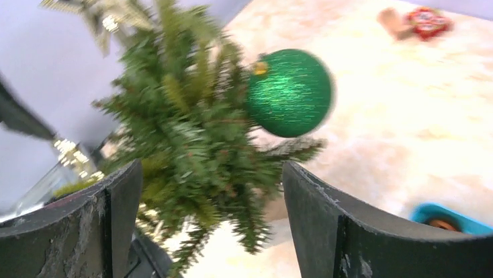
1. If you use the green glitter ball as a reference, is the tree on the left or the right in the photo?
left
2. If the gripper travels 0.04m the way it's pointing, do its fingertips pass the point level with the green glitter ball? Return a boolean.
False
